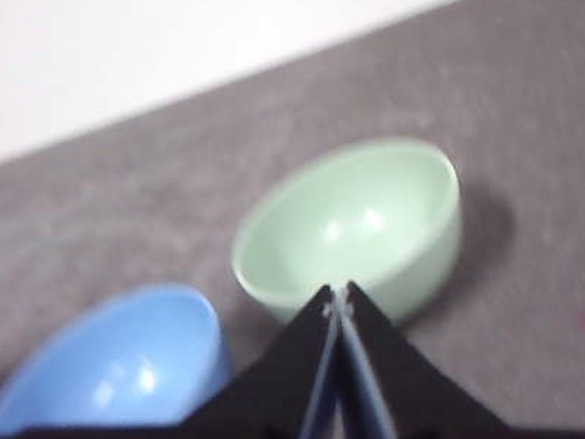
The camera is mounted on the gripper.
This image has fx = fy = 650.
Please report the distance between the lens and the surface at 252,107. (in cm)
Approx. 74.7 cm.
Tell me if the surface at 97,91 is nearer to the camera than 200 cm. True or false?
True.
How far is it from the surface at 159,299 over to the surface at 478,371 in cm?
Approx. 18.9 cm.
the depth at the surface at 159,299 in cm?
Approx. 39.6 cm.
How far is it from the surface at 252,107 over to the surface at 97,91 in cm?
Approx. 28.4 cm.
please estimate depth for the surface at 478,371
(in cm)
Approx. 31.0 cm.
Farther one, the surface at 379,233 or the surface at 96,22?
The surface at 96,22.
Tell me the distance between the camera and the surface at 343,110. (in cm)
Approx. 62.6 cm.
